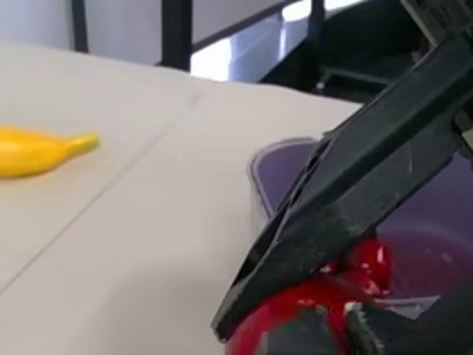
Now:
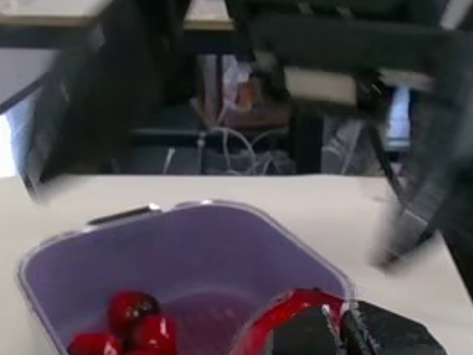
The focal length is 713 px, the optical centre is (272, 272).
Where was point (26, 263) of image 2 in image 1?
[259, 158]
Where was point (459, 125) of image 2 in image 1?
moved
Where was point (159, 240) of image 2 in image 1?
hidden
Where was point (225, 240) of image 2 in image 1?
[459, 179]
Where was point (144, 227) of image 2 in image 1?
hidden
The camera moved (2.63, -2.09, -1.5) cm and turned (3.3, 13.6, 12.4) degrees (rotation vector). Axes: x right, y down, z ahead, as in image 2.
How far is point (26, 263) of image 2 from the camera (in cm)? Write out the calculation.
Match in image 1: (259, 158)
Lens distortion: small
Corrected for the turn = (259, 158) rotated by (-3.3, -13.6, -12.4) degrees = (67, 221)
Parallax in y = 221 - 263 = -42 px
Pixels from centre = 221 - 272 = -51 px
Depth = (focal length × move down - pixels from centre × move ahead) / parallax = (713 × (-2.09) - (-51) × (-1.5)) / (-42) = (-1490.17 - 76.5) / (-42) = -1566.67 / (-42) = 37.3 cm
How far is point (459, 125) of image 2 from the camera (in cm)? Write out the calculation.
Match in image 1: it moved, so can't triangulate
Estimated depth ≈ 13.8 cm
